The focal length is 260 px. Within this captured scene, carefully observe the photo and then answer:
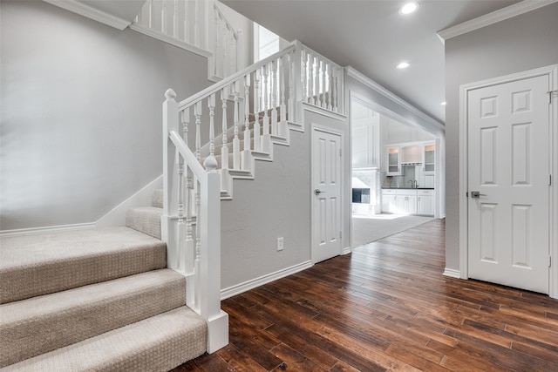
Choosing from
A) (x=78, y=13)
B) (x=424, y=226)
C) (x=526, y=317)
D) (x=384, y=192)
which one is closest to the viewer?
(x=526, y=317)

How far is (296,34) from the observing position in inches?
118

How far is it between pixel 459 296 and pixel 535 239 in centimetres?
90

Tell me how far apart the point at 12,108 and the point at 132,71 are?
1.06 m

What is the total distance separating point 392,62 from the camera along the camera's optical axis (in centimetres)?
360

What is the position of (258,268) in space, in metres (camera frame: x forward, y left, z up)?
(2.65, 0.21, -0.84)

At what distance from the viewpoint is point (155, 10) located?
3018 mm

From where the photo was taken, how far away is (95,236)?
84.8 inches

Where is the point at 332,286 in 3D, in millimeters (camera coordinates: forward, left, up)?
(2615, -540, -1009)

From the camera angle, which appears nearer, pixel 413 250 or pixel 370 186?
pixel 413 250

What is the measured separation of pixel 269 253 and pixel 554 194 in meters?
2.67

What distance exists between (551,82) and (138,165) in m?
4.06

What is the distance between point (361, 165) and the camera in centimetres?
886

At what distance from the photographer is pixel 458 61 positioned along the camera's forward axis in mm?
2814

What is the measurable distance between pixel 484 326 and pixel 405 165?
7769 mm

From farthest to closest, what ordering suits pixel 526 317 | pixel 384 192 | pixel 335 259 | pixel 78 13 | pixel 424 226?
pixel 384 192
pixel 424 226
pixel 335 259
pixel 78 13
pixel 526 317

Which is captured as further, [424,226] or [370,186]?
[370,186]

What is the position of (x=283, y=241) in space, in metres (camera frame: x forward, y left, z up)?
(2.90, -0.05, -0.62)

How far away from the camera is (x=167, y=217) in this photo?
191cm

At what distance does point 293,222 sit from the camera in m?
3.01

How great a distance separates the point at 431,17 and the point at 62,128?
3.72 meters

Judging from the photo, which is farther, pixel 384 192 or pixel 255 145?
pixel 384 192

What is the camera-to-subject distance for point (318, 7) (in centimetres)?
249
